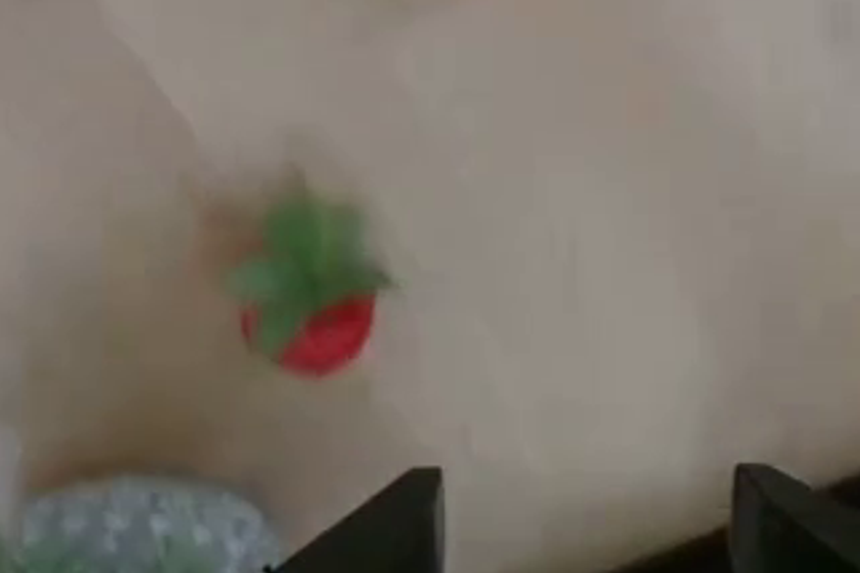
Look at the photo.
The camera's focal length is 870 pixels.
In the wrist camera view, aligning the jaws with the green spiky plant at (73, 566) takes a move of eleven centimetres to the left and six centimetres down.
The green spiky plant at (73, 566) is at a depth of nineteen centimetres.
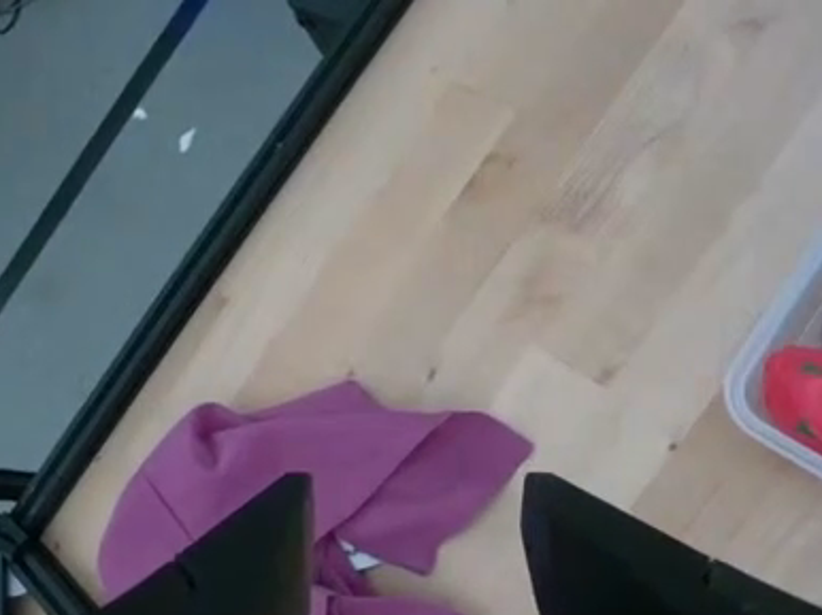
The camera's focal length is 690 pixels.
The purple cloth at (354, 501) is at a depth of thirty-nine centimetres.
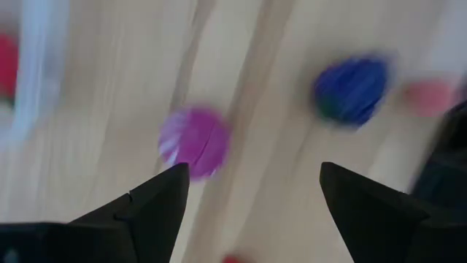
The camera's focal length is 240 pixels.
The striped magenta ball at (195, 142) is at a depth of sixteen centimetres.
